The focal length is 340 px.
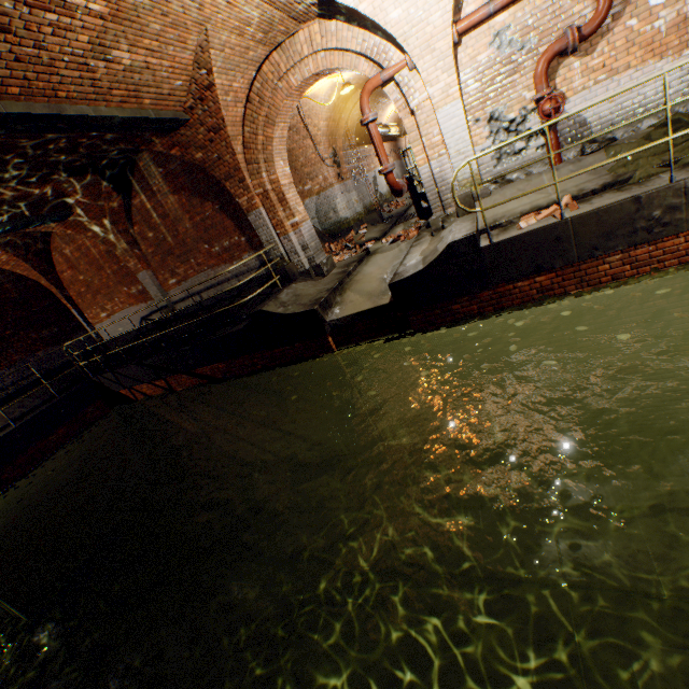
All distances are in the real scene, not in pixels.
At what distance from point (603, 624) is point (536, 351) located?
13.7 feet

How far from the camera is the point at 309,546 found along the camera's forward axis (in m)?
8.26

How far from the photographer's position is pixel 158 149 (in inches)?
311

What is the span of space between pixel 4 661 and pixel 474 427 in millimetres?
13072

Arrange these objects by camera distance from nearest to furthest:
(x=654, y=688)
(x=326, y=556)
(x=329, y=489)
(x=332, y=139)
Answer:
1. (x=654, y=688)
2. (x=326, y=556)
3. (x=329, y=489)
4. (x=332, y=139)

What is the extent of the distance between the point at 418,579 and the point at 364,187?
49.9ft

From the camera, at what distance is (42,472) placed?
9.84m

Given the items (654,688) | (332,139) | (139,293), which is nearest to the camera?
(654,688)

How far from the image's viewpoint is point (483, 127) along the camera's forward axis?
665 cm

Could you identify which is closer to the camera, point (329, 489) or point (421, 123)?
point (421, 123)

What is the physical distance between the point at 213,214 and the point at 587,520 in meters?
10.9

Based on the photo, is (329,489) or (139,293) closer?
(329,489)

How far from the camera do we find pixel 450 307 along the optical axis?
6332mm

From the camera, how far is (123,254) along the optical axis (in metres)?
10.9

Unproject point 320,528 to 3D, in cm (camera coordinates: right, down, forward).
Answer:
(-60, 454, 852)

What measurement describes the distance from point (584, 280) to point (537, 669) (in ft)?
19.0

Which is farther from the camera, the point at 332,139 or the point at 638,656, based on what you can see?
the point at 332,139

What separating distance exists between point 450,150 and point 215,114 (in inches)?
194

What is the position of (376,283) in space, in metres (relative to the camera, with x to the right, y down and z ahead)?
(0.70, -1.35, 7.63)

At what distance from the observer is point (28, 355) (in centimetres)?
1193

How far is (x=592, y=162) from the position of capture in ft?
19.9

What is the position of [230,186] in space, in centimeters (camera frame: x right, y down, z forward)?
(-284, -394, 861)

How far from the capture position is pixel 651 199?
4.62 m
